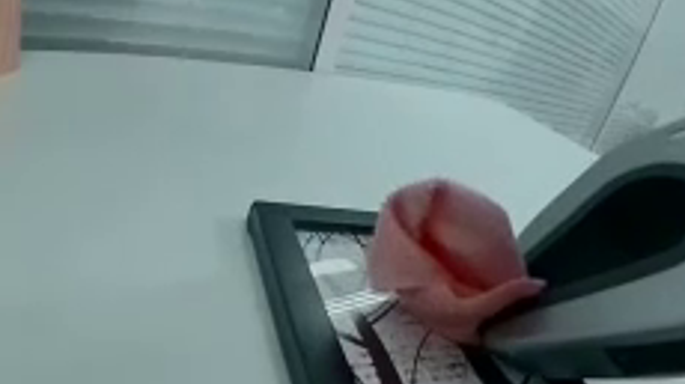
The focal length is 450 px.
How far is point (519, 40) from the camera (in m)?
0.788
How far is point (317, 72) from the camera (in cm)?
54.0
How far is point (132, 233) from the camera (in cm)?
18.1
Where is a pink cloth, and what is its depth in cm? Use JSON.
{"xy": [445, 254], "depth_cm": 14.4}
